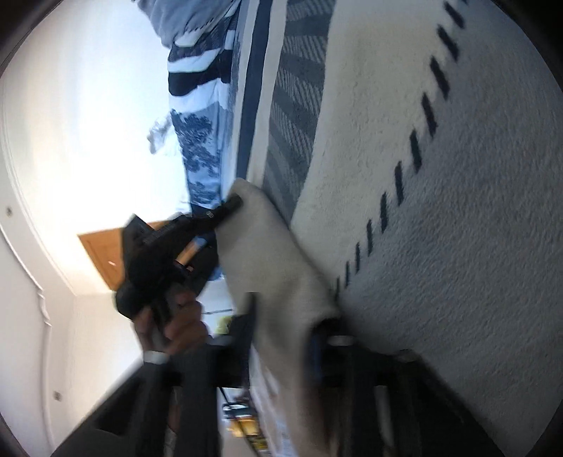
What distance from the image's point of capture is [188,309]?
8.14 inches

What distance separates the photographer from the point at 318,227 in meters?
0.140

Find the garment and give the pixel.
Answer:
(267,267)

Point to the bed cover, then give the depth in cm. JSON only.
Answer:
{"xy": [457, 246], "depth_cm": 5.1}

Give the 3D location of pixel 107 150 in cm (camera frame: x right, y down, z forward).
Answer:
(-134.8, -71.6, 118.1)

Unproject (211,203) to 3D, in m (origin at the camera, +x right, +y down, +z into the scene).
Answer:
(-0.274, -0.157, 0.834)

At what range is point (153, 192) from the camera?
62.48 inches

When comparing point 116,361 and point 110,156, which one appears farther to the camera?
point 116,361

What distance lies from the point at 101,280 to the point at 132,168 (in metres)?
1.633

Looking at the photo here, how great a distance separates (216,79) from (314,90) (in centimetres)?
51.9

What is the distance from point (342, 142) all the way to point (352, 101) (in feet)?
0.077

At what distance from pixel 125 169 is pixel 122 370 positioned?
2.019m

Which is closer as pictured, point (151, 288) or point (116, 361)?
point (151, 288)

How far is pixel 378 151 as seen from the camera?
0.079 m

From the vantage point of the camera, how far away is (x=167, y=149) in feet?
2.821

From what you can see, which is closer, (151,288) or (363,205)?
(363,205)

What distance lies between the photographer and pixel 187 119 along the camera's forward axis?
0.578 meters

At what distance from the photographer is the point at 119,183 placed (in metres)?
1.402

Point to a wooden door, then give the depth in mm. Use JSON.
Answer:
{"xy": [102, 257], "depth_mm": 1795}

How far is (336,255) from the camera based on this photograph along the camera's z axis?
0.123 m
